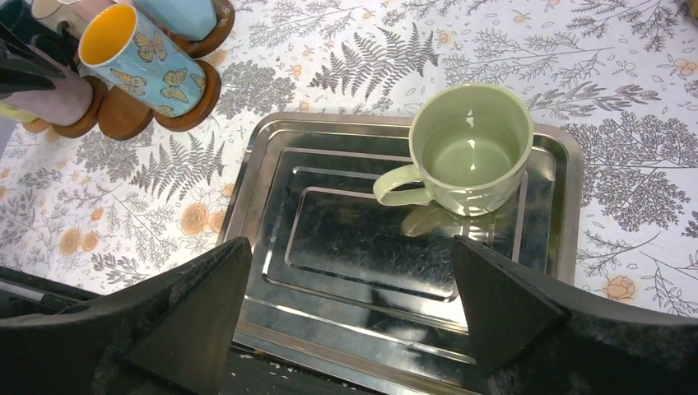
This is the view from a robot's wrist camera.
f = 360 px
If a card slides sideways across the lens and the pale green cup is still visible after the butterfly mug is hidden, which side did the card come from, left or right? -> left
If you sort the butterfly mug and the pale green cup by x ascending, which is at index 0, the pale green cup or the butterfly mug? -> the butterfly mug
